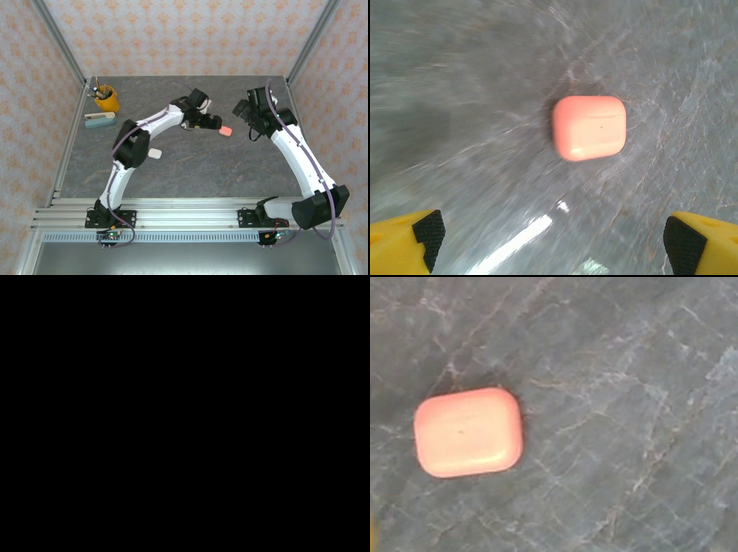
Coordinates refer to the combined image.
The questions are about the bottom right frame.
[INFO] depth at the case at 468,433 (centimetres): 32
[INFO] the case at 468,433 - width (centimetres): 6
